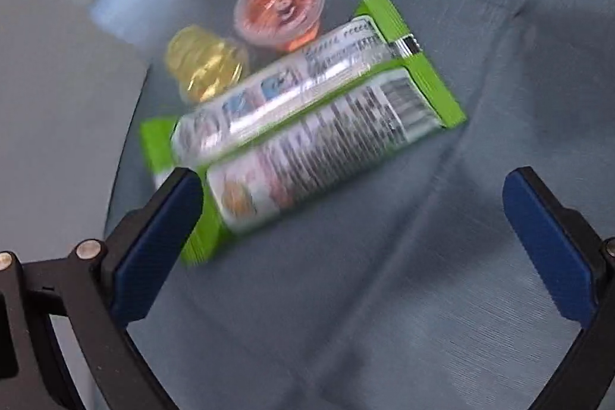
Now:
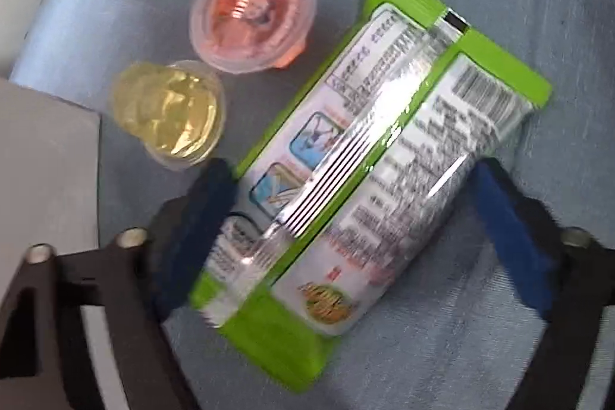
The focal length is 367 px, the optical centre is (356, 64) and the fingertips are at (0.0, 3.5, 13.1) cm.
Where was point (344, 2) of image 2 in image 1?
[344, 13]
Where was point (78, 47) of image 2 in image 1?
[145, 12]
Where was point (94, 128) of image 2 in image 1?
[144, 70]
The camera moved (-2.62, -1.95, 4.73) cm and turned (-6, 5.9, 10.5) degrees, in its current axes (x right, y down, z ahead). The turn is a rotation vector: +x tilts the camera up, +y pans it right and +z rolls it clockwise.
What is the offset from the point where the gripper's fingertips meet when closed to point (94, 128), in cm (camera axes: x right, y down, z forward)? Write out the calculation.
Same point in image 1: (144, 70)
Lens distortion: too large to triangulate
Depth by eye ~ 14.4 cm
Right of the camera ~ -12.8 cm
Down from the camera ~ 3.1 cm
From the fingertips = (right, down, depth) - fingertips = (-12.8, 3.1, 14.4) - (0.0, 3.5, 13.1) = (-12.8, -0.4, 1.3) cm
If I closed now, would that point be between the fingertips? no
